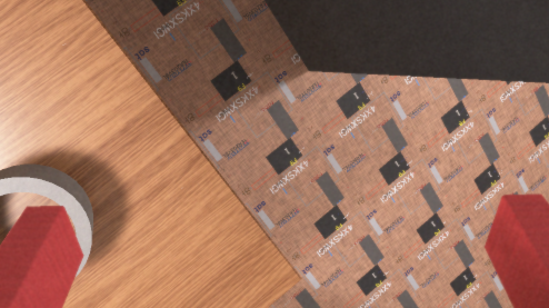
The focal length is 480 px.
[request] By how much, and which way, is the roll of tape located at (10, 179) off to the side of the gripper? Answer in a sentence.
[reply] Seen from the wrist camera, the roll of tape is offset from the fingertips by 194 millimetres left.
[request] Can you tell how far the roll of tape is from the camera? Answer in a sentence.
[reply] The roll of tape is at a depth of 351 millimetres.
